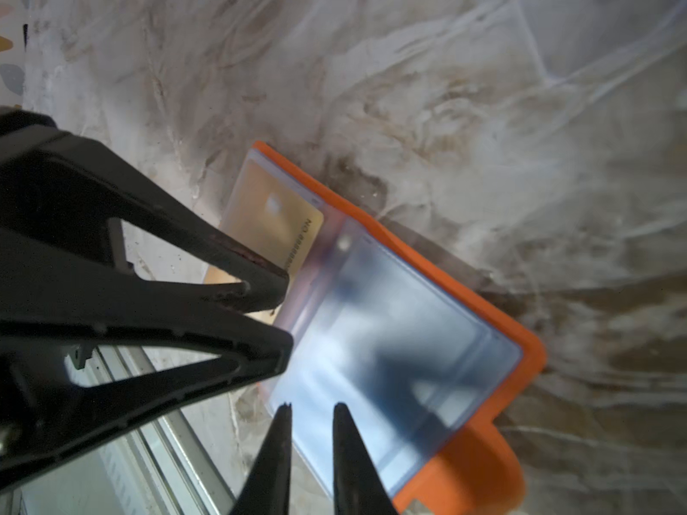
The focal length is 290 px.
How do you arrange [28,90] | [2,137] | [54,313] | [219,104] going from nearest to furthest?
1. [54,313]
2. [2,137]
3. [219,104]
4. [28,90]

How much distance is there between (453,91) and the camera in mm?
104

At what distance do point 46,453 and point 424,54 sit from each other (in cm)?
15.7

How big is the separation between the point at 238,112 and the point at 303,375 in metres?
0.134

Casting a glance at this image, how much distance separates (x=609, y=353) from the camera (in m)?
0.089

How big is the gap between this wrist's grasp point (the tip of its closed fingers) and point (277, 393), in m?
0.048

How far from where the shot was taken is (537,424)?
0.321 feet

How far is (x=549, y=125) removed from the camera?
0.092 metres

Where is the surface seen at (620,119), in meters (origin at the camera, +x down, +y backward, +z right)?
(-0.035, -0.086, 0.073)

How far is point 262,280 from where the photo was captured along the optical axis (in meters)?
0.102

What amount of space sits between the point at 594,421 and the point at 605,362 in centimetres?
1.7

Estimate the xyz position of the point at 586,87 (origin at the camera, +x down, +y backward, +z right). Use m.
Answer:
(-0.045, -0.088, 0.067)

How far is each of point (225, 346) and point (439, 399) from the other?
0.238 feet

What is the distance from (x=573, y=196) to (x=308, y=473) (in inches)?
6.00

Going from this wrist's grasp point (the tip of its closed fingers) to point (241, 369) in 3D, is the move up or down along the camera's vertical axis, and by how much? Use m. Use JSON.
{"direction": "up", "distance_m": 0.020}

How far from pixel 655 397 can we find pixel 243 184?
0.157m

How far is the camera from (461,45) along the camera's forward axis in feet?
0.335

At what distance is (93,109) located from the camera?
24.4 centimetres

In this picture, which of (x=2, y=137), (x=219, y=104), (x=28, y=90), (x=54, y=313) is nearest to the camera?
(x=54, y=313)

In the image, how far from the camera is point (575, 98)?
89 millimetres

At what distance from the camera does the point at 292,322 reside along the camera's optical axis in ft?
0.431

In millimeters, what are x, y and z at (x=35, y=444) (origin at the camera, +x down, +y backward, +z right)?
(42, -61, -74)

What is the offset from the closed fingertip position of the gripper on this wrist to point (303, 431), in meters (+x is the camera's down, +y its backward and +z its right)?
(0.023, -0.035, -0.007)

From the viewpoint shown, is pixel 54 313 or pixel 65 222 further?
pixel 65 222

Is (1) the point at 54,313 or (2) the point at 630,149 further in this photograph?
(2) the point at 630,149

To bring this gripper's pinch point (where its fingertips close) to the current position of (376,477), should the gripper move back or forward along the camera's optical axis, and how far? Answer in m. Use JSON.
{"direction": "back", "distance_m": 0.027}

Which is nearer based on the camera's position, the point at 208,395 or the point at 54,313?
the point at 54,313
